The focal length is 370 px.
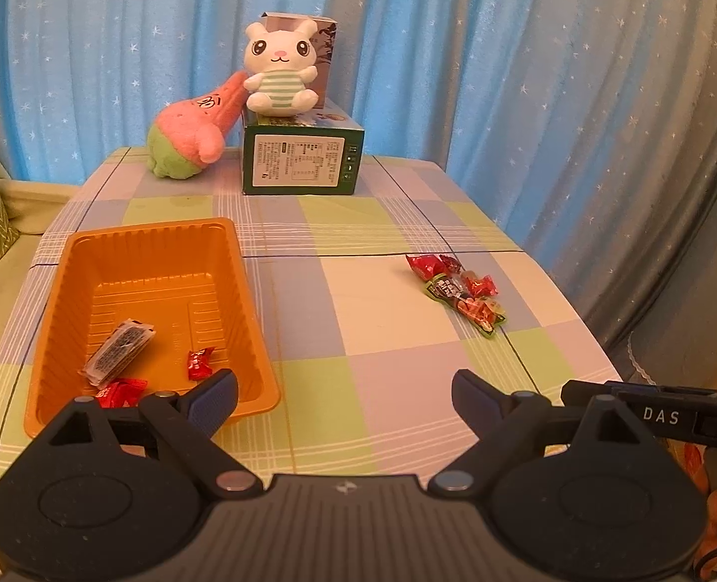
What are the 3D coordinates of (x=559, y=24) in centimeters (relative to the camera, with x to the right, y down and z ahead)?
(51.5, -66.5, 65.6)

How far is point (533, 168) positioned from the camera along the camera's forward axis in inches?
37.45

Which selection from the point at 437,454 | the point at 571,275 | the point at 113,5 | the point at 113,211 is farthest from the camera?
the point at 571,275

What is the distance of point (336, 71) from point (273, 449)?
2.567 ft

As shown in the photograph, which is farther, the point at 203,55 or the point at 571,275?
the point at 571,275

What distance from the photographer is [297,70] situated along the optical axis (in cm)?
53.5

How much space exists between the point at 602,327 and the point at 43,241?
5.842 feet

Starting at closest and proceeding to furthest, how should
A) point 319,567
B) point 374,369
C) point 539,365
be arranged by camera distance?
point 319,567, point 374,369, point 539,365

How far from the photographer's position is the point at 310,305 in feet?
1.461

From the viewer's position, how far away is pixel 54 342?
0.256 meters

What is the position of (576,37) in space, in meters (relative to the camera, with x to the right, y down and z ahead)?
(0.577, -0.657, 0.678)

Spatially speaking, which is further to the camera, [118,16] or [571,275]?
[571,275]

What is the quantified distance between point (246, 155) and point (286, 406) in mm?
419

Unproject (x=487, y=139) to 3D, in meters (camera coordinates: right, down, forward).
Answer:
(0.366, -0.423, 0.946)

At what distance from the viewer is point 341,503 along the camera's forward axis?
0.181ft

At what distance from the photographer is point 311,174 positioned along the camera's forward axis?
2.041 ft

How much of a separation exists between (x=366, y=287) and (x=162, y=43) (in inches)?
32.50

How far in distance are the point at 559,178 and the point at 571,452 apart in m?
1.165

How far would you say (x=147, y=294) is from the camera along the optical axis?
0.398 m

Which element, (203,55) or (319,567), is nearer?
(319,567)

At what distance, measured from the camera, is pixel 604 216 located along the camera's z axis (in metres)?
1.029

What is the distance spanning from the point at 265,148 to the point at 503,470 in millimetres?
599

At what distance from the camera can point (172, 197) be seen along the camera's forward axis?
56.6 cm
